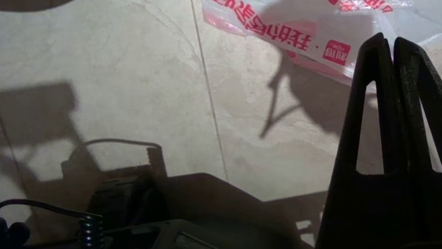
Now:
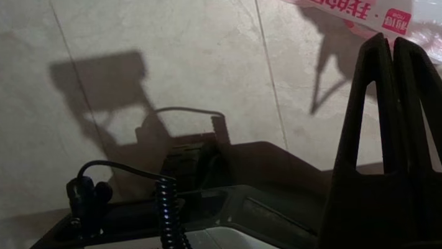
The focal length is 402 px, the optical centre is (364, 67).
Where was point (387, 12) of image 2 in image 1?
[327, 43]
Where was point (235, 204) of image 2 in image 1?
[167, 240]
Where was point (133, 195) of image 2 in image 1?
[54, 235]
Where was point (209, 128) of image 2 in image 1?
[145, 160]
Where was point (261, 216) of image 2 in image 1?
out of view
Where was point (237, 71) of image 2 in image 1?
[175, 100]
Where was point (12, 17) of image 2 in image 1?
out of view
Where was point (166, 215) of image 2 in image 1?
out of view
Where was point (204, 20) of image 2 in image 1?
[142, 48]
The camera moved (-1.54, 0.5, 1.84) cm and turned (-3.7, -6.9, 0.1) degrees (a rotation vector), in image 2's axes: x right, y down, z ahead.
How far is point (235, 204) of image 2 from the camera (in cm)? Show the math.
Match in image 1: (167, 240)
Lens distortion: small
With the camera's turn undone = (167, 240) rotated by (3.7, 6.9, -0.1) degrees = (228, 203)
Parallax in x = 228 − 235 = -7 px, too small to triangulate
Depth ≈ 47.2 cm
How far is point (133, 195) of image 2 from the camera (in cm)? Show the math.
Match in image 1: (54, 235)
Lens distortion: too large to triangulate
Depth ≈ 70.3 cm
